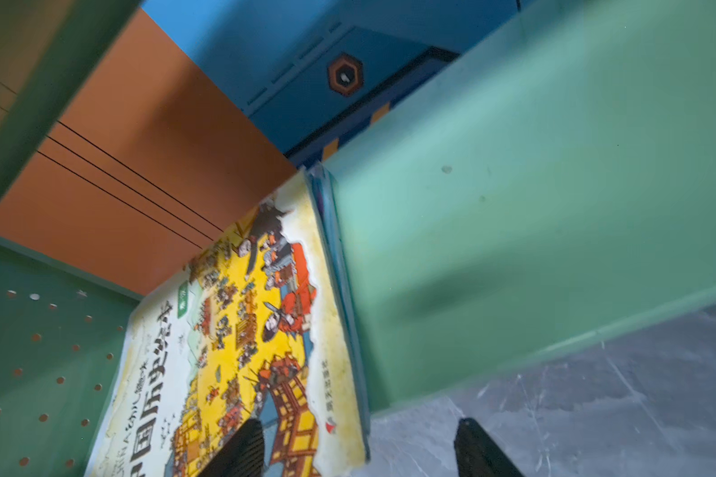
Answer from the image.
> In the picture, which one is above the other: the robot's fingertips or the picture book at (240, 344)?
The picture book at (240, 344)
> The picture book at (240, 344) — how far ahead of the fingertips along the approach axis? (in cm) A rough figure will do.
9 cm
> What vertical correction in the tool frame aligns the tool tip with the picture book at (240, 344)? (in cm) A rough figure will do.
Down 4 cm
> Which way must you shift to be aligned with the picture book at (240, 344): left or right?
Left
